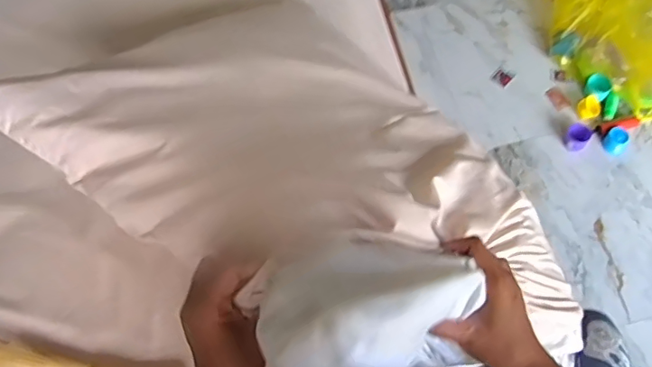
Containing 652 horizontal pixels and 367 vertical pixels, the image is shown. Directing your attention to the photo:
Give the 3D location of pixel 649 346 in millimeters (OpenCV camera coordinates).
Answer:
(654, 329, 995)

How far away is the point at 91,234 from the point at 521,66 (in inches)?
42.44

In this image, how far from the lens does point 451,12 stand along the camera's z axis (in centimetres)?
147.2

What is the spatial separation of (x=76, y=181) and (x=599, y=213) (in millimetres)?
1033

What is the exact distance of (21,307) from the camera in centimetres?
65.6

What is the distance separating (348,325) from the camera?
0.942 ft

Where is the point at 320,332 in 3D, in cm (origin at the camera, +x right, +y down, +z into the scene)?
(-0.2, 8.2, 29.3)

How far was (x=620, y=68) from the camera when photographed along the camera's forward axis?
123.9 cm

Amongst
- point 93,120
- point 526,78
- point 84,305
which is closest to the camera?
point 93,120

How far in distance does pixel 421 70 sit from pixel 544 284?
0.979m

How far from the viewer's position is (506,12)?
1442mm

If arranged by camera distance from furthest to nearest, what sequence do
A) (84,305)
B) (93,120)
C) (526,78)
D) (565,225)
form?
(526,78)
(565,225)
(84,305)
(93,120)

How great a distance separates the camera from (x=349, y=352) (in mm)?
285

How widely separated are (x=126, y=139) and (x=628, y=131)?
1.125 meters

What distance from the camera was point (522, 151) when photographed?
124.2cm

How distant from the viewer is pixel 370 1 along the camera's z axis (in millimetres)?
885

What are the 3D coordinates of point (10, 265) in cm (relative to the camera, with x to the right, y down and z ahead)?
(-36.6, 10.1, 69.1)

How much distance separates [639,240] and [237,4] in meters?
0.936

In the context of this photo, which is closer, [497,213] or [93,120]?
[497,213]

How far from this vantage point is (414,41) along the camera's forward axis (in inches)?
56.27

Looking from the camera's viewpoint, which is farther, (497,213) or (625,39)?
(625,39)

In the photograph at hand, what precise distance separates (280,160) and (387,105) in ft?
0.429

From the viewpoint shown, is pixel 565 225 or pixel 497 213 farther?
pixel 565 225
